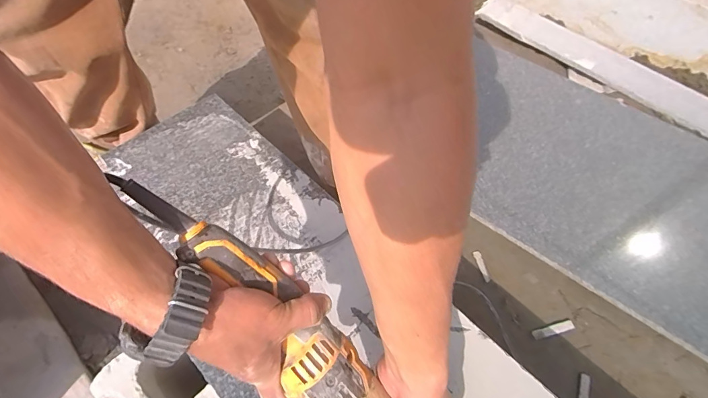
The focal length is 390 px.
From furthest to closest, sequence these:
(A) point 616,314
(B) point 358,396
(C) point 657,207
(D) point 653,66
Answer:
(D) point 653,66
(C) point 657,207
(A) point 616,314
(B) point 358,396

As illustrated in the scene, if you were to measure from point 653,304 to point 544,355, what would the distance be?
8.14 inches

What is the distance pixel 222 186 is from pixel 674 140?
37.25 inches

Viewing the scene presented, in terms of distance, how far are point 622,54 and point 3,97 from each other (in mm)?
1166

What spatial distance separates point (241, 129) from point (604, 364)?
733 millimetres

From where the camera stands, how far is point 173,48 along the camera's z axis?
1081 mm

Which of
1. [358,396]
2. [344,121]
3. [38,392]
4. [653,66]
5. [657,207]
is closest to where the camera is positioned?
[344,121]

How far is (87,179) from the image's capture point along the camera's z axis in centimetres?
23.5

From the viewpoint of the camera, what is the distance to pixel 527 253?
2.440 ft

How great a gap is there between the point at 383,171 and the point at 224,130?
0.526 metres

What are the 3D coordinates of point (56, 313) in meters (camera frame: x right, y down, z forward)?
(-0.526, 0.203, 0.684)

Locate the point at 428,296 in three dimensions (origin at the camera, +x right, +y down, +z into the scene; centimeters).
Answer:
(5.0, 6.6, 25.9)

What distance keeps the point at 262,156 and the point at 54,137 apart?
0.419 m

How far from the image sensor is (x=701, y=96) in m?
0.877

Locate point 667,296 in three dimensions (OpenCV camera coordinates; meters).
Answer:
(0.542, 0.169, 0.668)

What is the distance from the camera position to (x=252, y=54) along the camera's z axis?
1.062 m

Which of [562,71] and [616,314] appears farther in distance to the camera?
[562,71]

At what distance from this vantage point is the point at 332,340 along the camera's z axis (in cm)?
32.0

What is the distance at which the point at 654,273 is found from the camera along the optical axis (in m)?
0.693

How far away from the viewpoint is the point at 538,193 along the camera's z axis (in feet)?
2.578

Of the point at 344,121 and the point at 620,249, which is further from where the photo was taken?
the point at 620,249

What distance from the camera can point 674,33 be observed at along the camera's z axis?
0.898 meters

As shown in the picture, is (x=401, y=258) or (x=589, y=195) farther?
(x=589, y=195)
